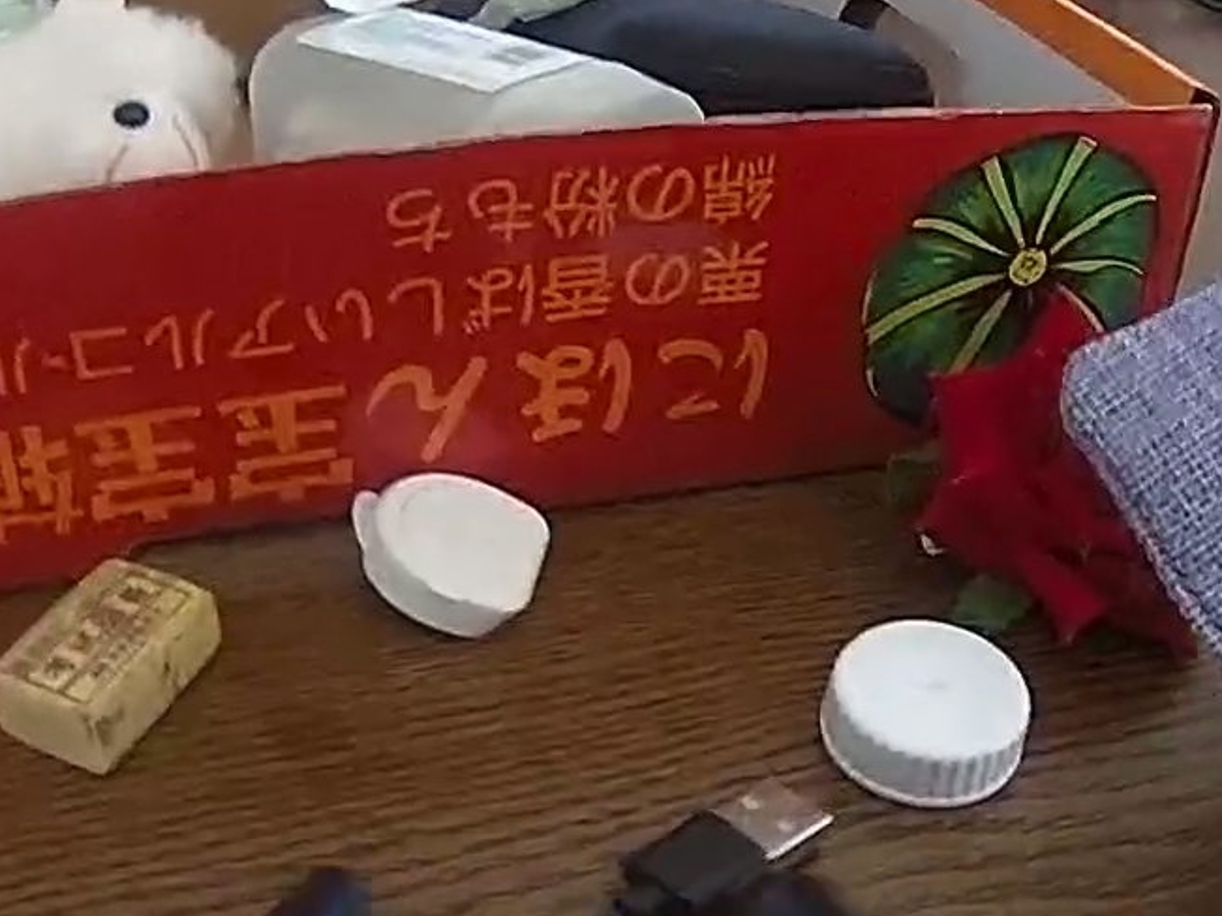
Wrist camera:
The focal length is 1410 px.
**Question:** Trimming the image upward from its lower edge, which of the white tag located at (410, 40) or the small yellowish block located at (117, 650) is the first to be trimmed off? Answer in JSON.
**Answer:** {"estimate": "the small yellowish block"}

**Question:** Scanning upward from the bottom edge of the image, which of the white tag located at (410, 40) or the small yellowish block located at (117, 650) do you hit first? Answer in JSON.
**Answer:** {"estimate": "the small yellowish block"}

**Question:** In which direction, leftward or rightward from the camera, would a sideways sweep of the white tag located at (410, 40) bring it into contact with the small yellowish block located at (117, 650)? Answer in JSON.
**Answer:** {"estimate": "leftward"}

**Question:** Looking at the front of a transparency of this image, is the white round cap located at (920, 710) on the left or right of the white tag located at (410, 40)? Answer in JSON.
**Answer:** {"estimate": "right"}

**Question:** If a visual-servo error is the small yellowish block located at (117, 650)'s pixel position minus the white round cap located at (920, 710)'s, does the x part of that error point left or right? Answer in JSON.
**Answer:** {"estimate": "left"}

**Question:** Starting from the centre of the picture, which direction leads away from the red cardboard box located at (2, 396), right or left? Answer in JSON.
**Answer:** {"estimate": "right"}

